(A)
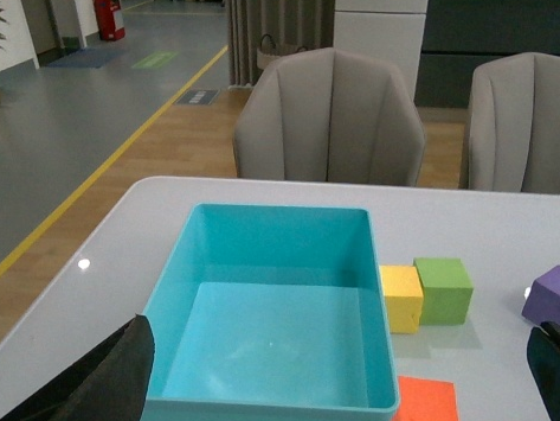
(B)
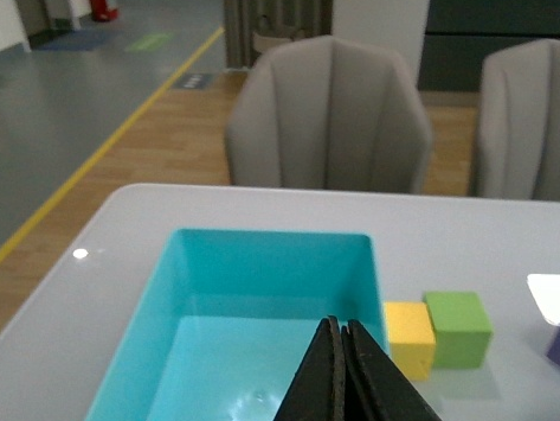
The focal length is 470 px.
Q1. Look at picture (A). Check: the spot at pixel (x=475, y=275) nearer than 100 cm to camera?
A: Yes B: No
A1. A: Yes

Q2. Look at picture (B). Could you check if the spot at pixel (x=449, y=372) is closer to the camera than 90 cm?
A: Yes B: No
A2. A: Yes

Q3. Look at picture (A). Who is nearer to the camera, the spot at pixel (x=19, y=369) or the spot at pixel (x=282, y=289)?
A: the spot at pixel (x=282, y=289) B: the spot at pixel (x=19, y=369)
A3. B: the spot at pixel (x=19, y=369)

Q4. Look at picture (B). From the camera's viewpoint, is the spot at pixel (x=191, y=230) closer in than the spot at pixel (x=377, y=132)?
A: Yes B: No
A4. A: Yes

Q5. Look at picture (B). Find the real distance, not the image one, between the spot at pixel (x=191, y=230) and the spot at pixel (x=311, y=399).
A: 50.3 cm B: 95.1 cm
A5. A: 50.3 cm

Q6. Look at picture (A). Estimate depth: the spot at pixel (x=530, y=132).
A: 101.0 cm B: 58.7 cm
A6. A: 101.0 cm

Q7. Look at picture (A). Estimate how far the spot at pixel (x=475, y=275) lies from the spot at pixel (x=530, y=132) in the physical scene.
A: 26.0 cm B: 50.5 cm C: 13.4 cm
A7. B: 50.5 cm

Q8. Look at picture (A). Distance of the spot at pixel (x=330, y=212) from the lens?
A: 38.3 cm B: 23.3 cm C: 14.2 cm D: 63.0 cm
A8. D: 63.0 cm

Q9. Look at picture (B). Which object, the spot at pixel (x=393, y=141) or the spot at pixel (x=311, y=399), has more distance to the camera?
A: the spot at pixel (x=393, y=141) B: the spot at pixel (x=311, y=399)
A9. A: the spot at pixel (x=393, y=141)

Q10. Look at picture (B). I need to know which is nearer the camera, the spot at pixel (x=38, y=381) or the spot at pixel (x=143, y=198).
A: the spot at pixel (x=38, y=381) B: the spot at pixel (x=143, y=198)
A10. A: the spot at pixel (x=38, y=381)

